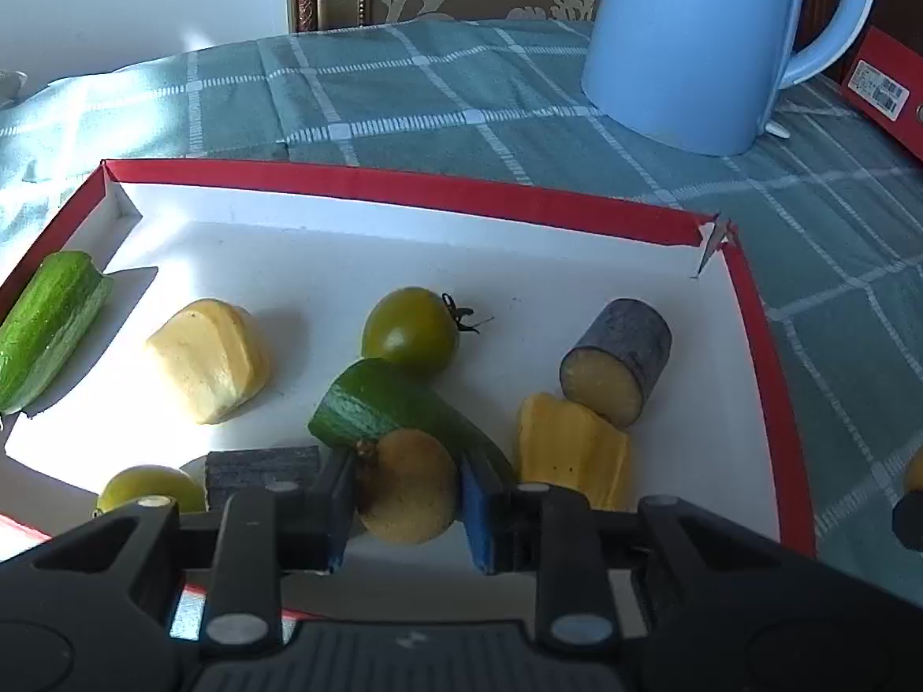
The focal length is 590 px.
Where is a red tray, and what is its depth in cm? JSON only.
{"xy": [398, 187], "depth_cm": 26.6}
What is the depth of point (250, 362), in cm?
19.9
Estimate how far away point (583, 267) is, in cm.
26.9
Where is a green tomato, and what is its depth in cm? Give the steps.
Position in the image: (407, 329)
Edges: (369, 314), (457, 342)
Size in pixels = sqrt((457 - 369)^2 + (342 - 314)^2) = 92 px
True size ≈ 3.3 cm
Depth = focal length * true size / size in pixels = 590 * 3.3 / 92 = 21.2 cm
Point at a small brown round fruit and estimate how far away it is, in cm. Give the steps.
Position in the image: (407, 486)
Edges: (406, 429), (406, 544)
Size in pixels = 544 - 429 = 115 px
True size ≈ 2.9 cm
Depth = focal length * true size / size in pixels = 590 * 2.9 / 115 = 14.9 cm
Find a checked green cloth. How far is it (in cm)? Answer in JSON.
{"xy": [430, 84], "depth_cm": 40.7}
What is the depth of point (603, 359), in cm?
19.6
